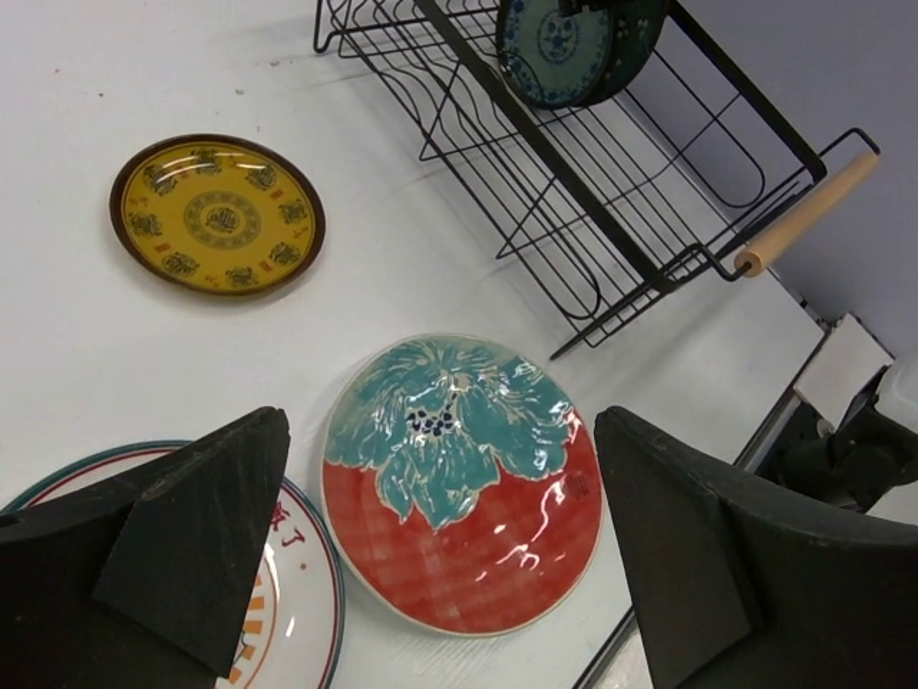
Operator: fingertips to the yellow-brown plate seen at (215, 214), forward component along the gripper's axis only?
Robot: Something like 10.8 in.
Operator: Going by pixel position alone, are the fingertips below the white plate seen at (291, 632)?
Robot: No.
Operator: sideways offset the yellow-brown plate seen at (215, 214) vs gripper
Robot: 7.2 in left to line up with the yellow-brown plate seen at (215, 214).
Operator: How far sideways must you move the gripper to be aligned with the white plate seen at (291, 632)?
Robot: It's 3.7 in left.
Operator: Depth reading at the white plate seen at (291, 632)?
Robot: It's about 12.9 in away.
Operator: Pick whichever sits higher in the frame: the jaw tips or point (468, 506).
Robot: In the frame, the jaw tips appear higher than point (468, 506).
